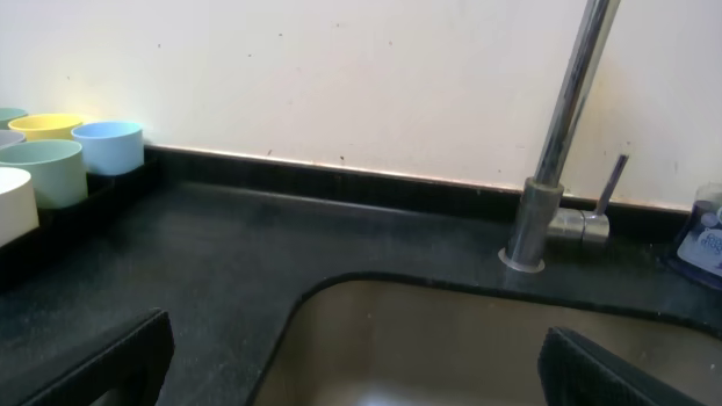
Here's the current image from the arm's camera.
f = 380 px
The spot at pixel (460, 254) has a depth from the camera of 41.5 cm.
The actual distance between the spot at pixel (512, 165) and the spot at pixel (341, 328) is close to 28.0 cm.
In this image, the spot at pixel (347, 205) is behind the spot at pixel (341, 328) by roughly 11.4 cm.
The camera's distance to the spot at pixel (167, 92) comes out to 48.8 cm.
